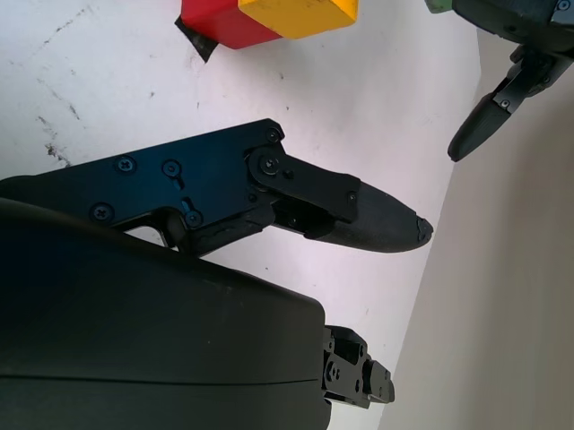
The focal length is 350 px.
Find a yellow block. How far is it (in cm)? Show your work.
Position in the image: (293, 18)
Endpoints: (254, 19), (356, 19)
Apparent span = 356 − 254 = 102 px
Actual span ≈ 5.5 cm
Depth = focal length × actual span / apparent span = 350 × 5.5 / 102 = 18.9 cm
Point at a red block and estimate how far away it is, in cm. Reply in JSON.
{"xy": [218, 20], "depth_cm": 20.4}
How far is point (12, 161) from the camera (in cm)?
15.4
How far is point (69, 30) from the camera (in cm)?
16.6
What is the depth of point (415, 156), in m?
0.59
